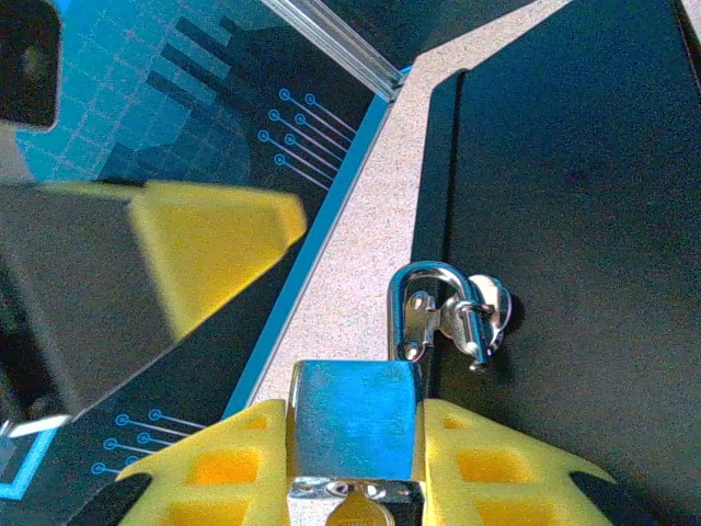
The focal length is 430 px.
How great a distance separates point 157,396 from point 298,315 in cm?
25.2

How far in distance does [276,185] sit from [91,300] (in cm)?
59.8

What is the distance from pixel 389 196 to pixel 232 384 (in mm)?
395

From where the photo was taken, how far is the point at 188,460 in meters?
0.068

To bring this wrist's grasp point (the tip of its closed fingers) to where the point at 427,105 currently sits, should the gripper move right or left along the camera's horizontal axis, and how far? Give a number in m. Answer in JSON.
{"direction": "right", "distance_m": 0.098}

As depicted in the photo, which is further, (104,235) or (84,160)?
(84,160)

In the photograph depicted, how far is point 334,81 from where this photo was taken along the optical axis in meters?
0.705

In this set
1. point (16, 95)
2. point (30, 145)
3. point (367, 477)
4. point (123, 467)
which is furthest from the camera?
point (123, 467)

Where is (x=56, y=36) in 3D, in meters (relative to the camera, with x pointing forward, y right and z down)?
(0.145, -0.101, -0.079)

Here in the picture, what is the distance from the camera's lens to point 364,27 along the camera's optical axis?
0.652 m

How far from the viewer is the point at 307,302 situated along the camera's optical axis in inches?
23.41

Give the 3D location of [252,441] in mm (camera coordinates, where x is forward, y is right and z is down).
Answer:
(73, -17, 30)

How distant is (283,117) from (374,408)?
0.651 meters

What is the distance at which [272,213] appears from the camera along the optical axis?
0.391ft

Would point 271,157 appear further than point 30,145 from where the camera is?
Yes

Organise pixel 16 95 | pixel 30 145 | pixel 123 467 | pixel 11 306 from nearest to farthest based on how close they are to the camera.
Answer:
1. pixel 11 306
2. pixel 16 95
3. pixel 30 145
4. pixel 123 467

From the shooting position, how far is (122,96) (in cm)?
56.1

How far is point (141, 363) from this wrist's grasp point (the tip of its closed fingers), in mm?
56

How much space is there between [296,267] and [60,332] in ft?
1.990

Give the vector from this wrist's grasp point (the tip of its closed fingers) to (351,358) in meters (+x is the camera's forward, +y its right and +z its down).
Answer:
(0.365, -0.003, 0.063)

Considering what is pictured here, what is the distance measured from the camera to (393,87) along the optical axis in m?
0.720

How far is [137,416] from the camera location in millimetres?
624

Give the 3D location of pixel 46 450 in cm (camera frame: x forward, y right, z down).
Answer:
(57.2, -41.2, 24.7)

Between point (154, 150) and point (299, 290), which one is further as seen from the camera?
point (299, 290)

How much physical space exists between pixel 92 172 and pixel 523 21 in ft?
1.826

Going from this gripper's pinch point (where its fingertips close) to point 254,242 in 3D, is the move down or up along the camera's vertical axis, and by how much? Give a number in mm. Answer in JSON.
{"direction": "up", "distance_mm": 41}

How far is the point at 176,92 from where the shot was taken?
592 mm
